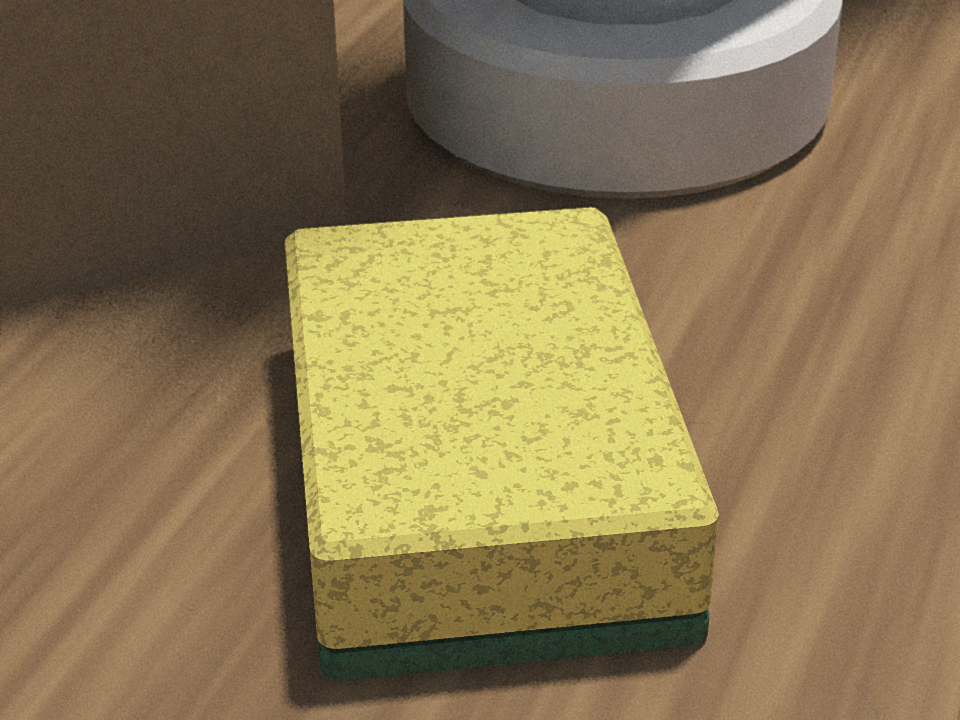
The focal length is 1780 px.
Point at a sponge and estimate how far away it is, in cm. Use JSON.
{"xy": [490, 448], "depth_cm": 28.7}
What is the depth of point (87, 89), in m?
0.356
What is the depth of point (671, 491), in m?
0.277
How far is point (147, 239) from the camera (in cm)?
37.9
